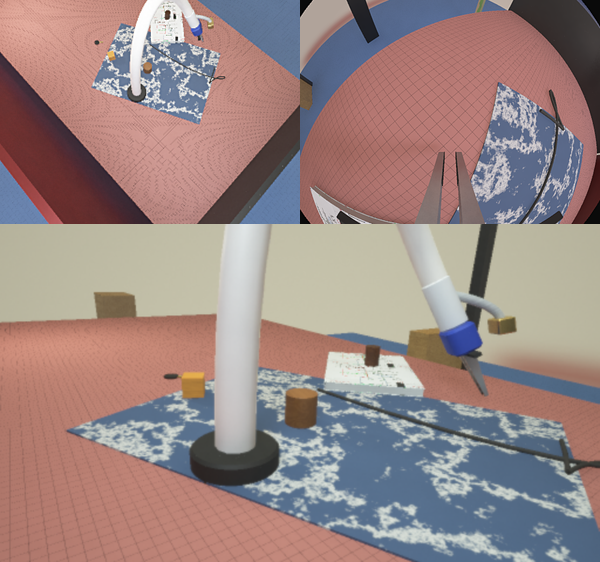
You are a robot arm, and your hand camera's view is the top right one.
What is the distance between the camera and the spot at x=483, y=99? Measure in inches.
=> 4.9 inches
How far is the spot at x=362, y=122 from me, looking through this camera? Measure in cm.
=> 9.8 centimetres
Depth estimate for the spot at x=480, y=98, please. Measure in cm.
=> 12.3 centimetres
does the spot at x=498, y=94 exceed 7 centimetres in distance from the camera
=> yes
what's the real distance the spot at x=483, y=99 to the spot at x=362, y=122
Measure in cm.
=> 14.5 centimetres
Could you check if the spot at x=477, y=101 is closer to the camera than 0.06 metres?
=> no
